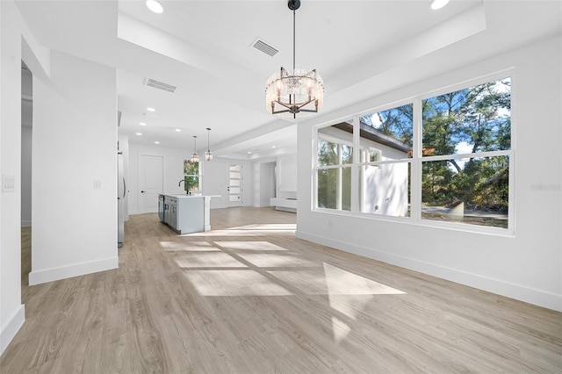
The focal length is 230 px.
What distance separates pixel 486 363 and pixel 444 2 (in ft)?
9.42

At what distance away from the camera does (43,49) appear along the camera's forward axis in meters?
2.42

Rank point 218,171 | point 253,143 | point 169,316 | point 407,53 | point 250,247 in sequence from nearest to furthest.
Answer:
point 169,316 → point 407,53 → point 250,247 → point 253,143 → point 218,171

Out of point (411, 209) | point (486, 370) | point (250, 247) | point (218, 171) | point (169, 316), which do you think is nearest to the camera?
point (486, 370)

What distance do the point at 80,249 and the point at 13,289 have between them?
1194 millimetres

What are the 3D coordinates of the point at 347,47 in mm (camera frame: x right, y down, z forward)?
(804, -1687, 2748)

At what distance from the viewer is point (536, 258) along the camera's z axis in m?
2.17

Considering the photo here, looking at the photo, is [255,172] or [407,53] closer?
[407,53]

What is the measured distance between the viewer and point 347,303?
2164 millimetres

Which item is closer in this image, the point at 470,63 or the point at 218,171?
the point at 470,63

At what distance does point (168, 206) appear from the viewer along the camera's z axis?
6051 millimetres

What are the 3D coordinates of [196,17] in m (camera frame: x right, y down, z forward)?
(-0.84, -1.69, 2.25)

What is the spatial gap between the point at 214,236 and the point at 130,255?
169cm

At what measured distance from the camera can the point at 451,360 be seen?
1453 mm

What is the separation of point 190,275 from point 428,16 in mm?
3858

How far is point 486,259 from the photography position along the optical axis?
96.4 inches

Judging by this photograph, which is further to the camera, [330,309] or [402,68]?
[402,68]

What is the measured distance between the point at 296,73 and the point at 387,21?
1.20 m

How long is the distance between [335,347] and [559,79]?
3070 mm

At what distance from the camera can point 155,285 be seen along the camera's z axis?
252 centimetres

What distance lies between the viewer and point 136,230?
5590mm

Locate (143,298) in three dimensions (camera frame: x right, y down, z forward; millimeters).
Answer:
(-1361, 1100, 2244)

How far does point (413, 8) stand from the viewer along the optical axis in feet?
7.03
